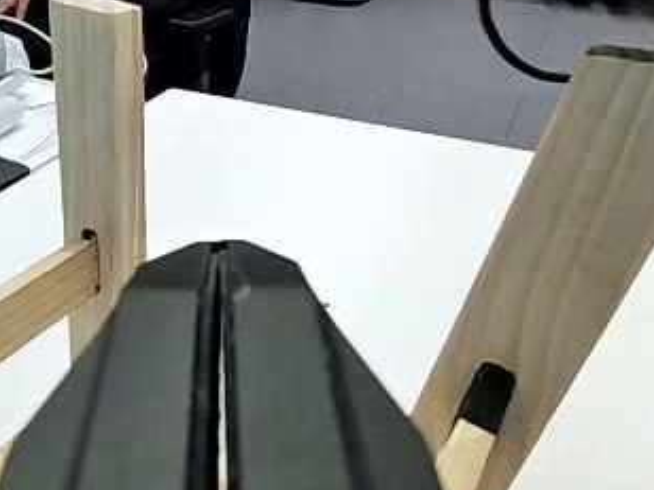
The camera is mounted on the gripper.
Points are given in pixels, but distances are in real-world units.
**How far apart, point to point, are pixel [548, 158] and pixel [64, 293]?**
16.2 centimetres

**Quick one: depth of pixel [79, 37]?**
20.4 centimetres

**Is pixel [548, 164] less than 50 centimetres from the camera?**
Yes

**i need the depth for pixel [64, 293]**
22.0 centimetres

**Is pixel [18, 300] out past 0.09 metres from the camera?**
Yes

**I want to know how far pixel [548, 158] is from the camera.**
18.9 centimetres

